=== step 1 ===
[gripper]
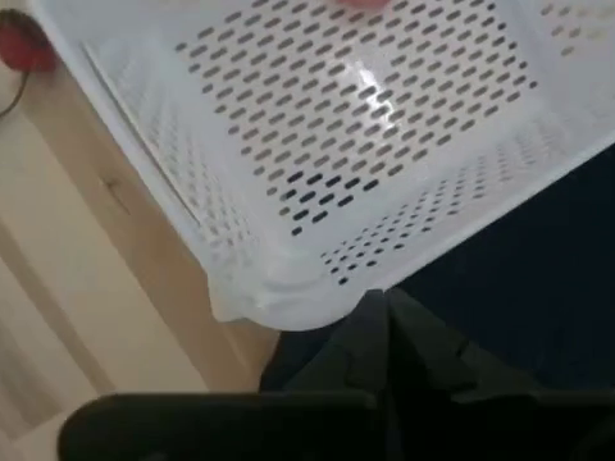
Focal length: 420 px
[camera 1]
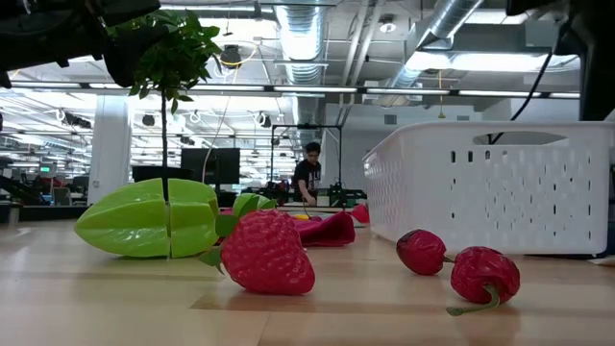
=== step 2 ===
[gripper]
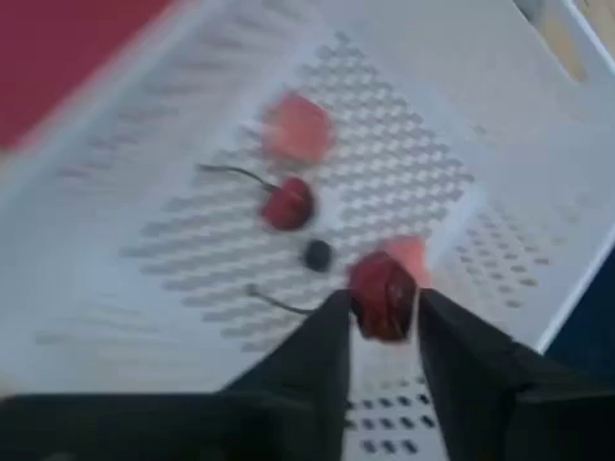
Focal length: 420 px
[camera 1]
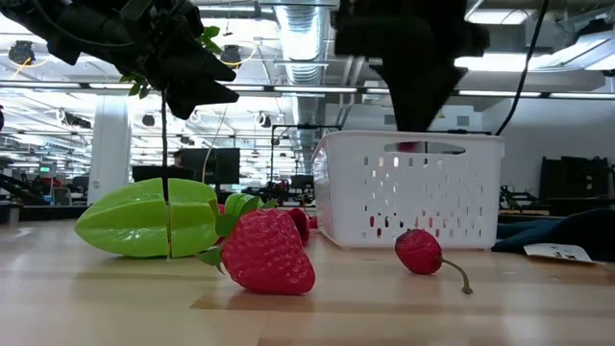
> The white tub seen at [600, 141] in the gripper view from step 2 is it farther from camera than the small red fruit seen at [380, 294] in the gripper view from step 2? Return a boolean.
true
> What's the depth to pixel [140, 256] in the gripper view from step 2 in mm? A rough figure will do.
187 millimeters
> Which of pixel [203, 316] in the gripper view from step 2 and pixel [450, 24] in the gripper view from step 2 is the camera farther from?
pixel [450, 24] in the gripper view from step 2
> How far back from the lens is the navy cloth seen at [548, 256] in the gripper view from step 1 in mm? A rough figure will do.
207 millimeters
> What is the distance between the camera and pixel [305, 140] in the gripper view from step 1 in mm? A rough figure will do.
202 millimeters
